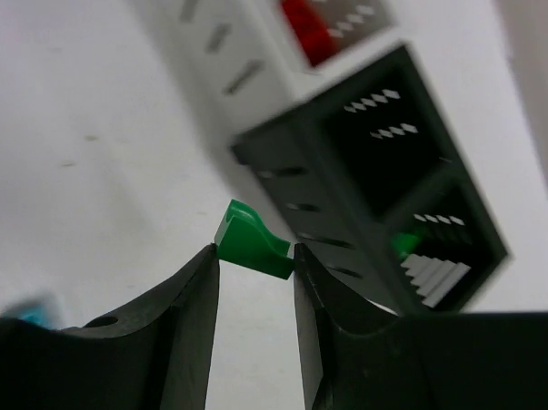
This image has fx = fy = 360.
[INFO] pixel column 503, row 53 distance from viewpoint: 45.9 cm
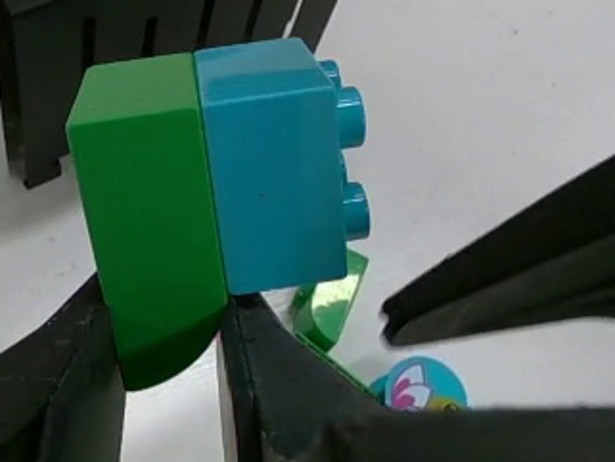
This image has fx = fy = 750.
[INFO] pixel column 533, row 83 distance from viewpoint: 49.7 cm
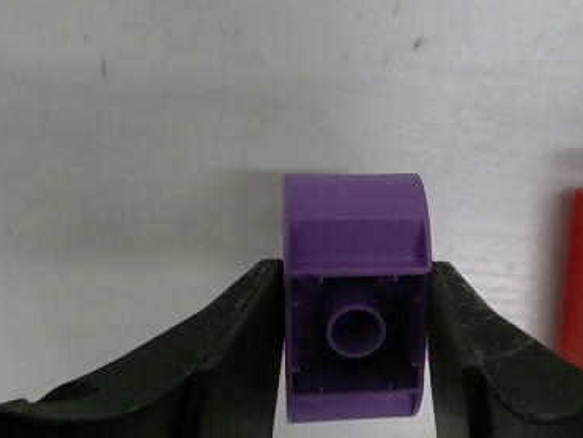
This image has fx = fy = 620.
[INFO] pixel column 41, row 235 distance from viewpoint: 18.7 cm
